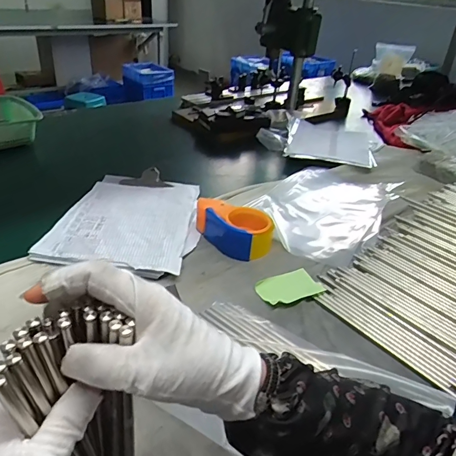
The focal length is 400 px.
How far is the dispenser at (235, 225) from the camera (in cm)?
70.1
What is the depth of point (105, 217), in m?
0.731
